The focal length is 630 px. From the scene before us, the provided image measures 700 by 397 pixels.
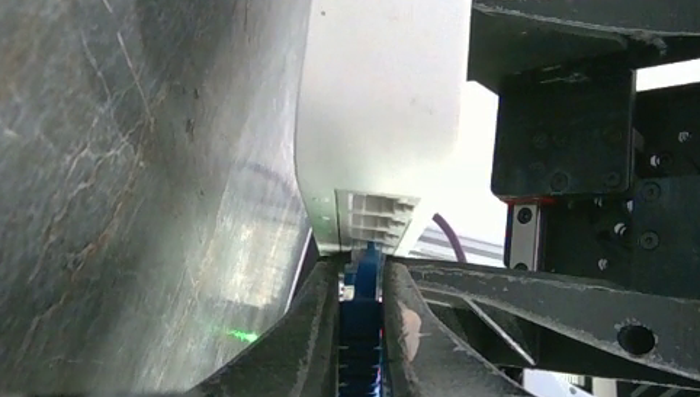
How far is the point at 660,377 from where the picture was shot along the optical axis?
6.77 inches

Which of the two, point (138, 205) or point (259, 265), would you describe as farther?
point (259, 265)

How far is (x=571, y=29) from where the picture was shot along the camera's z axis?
0.18 m

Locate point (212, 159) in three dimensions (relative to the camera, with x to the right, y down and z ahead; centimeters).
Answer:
(-3.1, -0.9, 14.3)

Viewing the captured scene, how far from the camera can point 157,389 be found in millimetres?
142

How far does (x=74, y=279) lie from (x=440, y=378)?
2.00 inches

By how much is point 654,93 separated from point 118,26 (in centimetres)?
18.5

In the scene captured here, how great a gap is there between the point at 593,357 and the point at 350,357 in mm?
113

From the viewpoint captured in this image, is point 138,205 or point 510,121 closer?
point 138,205

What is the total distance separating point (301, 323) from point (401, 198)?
26mm

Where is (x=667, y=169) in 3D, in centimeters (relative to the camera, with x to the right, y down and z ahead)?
(10.4, -1.0, 20.2)

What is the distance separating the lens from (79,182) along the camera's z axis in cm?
8.1

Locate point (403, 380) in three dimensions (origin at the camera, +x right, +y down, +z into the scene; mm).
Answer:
(7, 23, 78)

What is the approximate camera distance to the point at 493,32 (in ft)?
0.62

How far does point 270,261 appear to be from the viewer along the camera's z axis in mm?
279

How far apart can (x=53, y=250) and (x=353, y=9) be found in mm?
50

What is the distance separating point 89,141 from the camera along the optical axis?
81mm

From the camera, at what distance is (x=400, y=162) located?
0.09m

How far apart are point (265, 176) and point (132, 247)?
4.27 inches

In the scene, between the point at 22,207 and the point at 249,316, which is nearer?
the point at 22,207

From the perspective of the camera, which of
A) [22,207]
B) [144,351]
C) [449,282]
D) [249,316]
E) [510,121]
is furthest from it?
[249,316]

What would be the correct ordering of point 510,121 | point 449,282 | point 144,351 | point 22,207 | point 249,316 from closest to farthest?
1. point 22,207
2. point 144,351
3. point 449,282
4. point 510,121
5. point 249,316

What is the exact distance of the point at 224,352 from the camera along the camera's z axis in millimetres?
216
